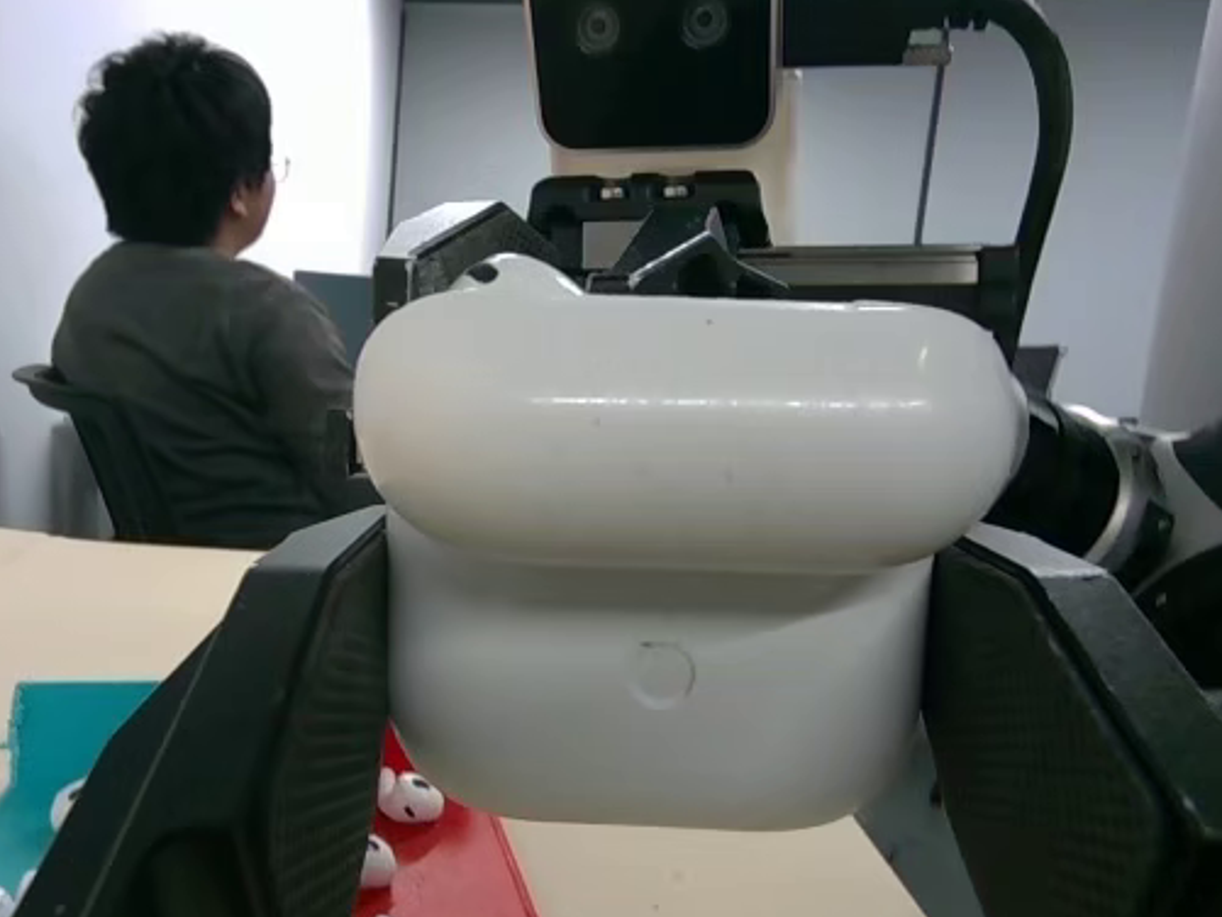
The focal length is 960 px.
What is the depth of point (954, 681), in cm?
8.6
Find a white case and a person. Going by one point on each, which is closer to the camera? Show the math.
White case: pixel (679, 598), depth ≈ 8.5 cm
Person: pixel (193, 330), depth ≈ 95.0 cm
Comparison: 8.5 < 95.0
Answer: white case
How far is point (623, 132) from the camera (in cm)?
16.9
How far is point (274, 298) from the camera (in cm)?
98.0
